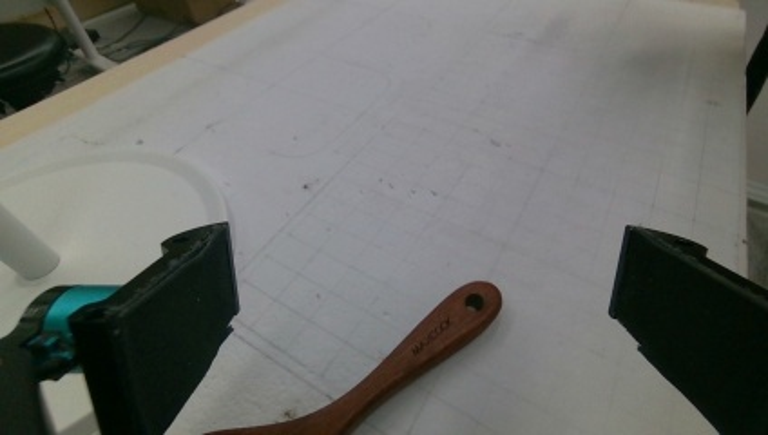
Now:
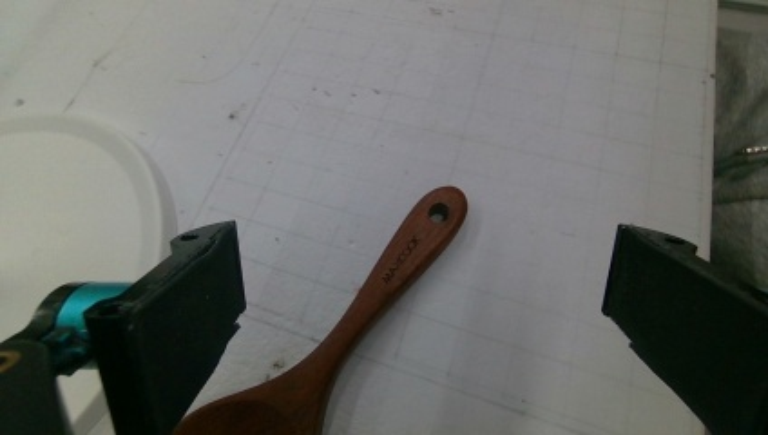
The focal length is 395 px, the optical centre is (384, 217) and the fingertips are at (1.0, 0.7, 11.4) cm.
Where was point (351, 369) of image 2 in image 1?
out of view
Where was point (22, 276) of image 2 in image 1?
[88, 275]
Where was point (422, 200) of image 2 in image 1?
[460, 288]
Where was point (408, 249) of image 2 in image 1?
[440, 328]
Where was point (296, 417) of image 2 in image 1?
out of view
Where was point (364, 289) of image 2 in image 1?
[390, 358]
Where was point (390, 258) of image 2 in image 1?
[422, 333]
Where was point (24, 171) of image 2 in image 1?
[124, 191]
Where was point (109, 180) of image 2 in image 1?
[189, 212]
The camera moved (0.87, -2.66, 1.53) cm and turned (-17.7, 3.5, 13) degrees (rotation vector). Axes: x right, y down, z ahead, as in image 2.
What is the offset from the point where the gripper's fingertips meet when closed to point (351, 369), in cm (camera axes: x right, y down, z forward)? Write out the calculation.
Same point in image 1: out of view, so can't triangulate
Depth ≈ 17.3 cm
Right of the camera = (x − centre x) × depth ÷ focal length = (351 − 384) × 17.3 ÷ 395 = -1.4 cm
Down from the camera = (y − centre y) × depth ÷ focal length = (369 − 217) × 17.3 ÷ 395 = 6.7 cm
Offset = (right, down, depth) − fingertips = (-1.4, 6.7, 17.3) − (1.0, 0.7, 11.4) = (-2.4, 6.0, 5.9) cm
If I closed now, would that point be between the fingertips? no
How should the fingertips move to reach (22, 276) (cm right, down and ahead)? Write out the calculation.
Same point in image 1: (88, 275)
Lens distortion: small
Corrected for the turn = (88, 275) rotated by (17.7, -3.5, -13) degrees = (64, 223)
Disparity in y = 223 − 276 = -53 px
Pixels from centre = 223 − 217 = 6 px
Depth = (focal length × move down − pixels from centre × move ahead) ÷ disparity = (395 × (-2.66) − 6 × 1.53) ÷ (-53) = (-1050.7 − 9.18) ÷ (-53) = -1059.88 ÷ (-53) = 20.0 cm
Right of the camera ≈ -18.5 cm
Down from the camera ≈ 3.0 cm
Offset = (right, down, depth) − fingertips = (-18.5, 3.0, 20.0) − (1.0, 0.7, 11.4) = (-19.5, 2.3, 8.6) cm
If I closed now, would that point be between the fingertips? no
